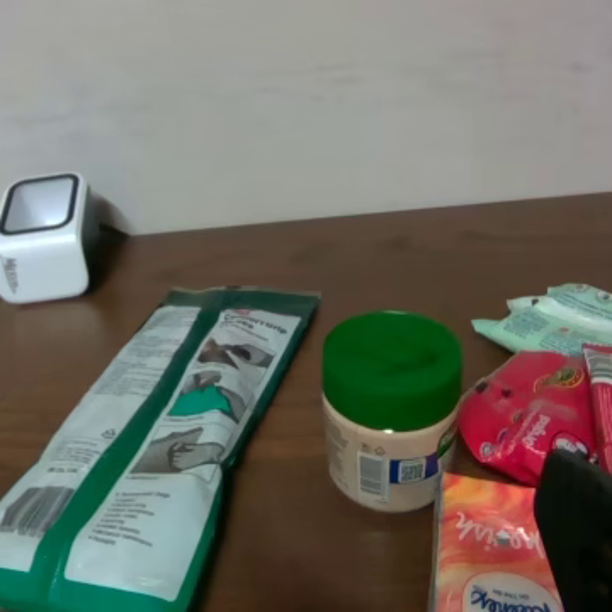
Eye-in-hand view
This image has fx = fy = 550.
Question: Depth to the package at (x=578, y=315), please. Answer in centimetres.
Answer: Roughly 36 centimetres.

Question: How far is the green-lidded jar at (x=393, y=354) from my fingertips? Answer in centimetres.
Answer: Roughly 18 centimetres.

Question: Find the left/right offset of the package at (x=578, y=315) relative to the tips of the gripper. Answer in centimetres.
Answer: 21 centimetres right.

